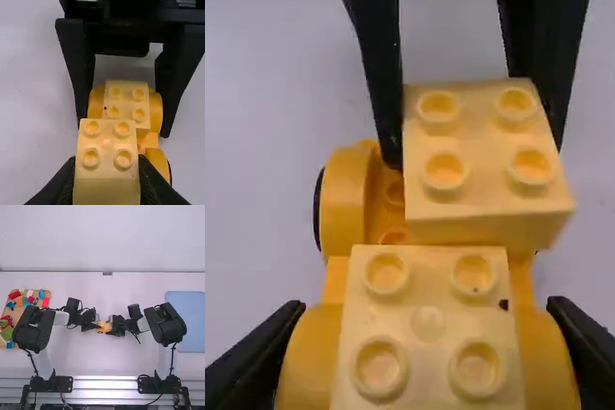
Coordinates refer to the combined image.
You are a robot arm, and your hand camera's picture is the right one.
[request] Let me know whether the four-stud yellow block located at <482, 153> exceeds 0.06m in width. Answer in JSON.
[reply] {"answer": false}
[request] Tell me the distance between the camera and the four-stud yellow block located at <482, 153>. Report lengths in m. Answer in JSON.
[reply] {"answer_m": 0.082}
